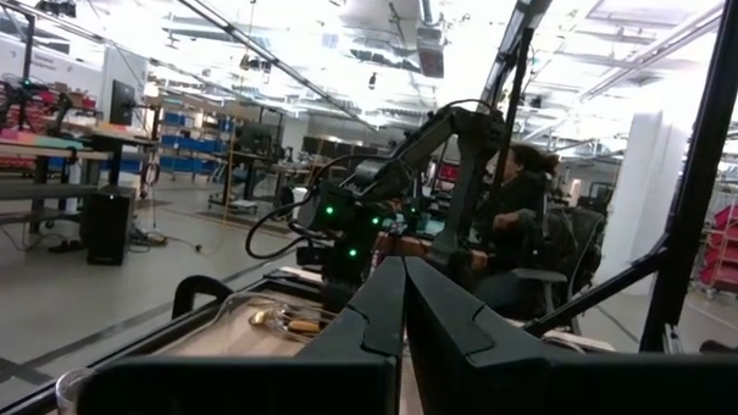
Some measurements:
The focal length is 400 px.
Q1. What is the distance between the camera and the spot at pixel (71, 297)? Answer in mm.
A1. About 2467 millimeters.

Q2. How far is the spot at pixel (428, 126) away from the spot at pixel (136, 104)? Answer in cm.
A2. About 424.5 centimeters.

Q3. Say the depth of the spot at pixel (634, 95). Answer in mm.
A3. About 4799 millimeters.

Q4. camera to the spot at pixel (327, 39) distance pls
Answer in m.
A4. About 5.183 meters.

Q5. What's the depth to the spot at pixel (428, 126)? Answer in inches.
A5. About 26.7 inches.

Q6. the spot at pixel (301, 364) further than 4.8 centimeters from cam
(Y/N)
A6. N.

